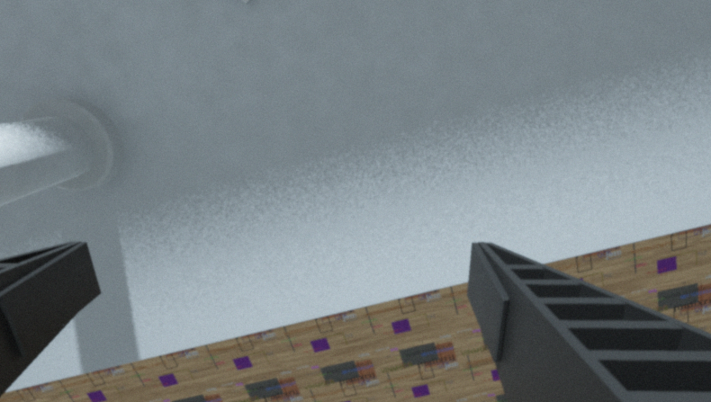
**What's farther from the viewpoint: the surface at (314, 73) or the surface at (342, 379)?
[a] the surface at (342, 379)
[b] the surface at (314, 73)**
[a] the surface at (342, 379)

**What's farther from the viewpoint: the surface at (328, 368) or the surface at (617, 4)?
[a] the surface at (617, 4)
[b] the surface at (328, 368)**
[b] the surface at (328, 368)

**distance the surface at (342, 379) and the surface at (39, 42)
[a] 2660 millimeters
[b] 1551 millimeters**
[b] 1551 millimeters

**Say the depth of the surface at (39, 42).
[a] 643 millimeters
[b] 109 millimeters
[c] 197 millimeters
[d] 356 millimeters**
[d] 356 millimeters

